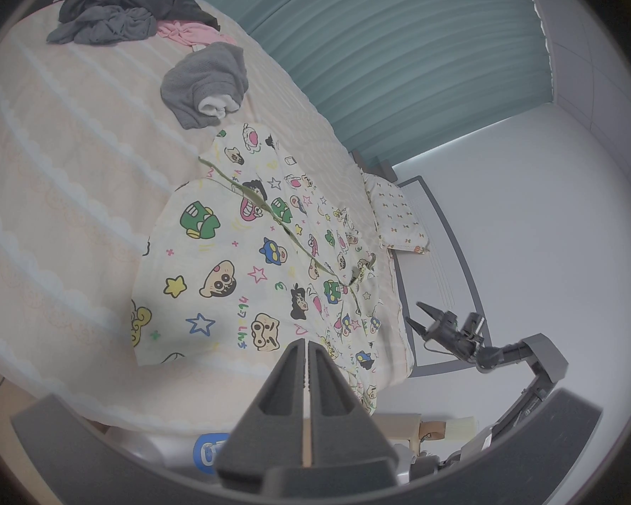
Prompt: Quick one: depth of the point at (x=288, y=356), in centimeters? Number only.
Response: 8

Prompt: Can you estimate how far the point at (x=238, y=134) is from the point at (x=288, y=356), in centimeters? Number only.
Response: 36

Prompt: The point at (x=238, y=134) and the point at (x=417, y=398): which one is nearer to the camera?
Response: point at (x=238, y=134)

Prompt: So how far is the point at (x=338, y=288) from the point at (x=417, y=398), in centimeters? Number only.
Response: 95

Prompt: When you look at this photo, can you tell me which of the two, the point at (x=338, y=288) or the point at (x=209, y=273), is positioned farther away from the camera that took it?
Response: point at (x=338, y=288)

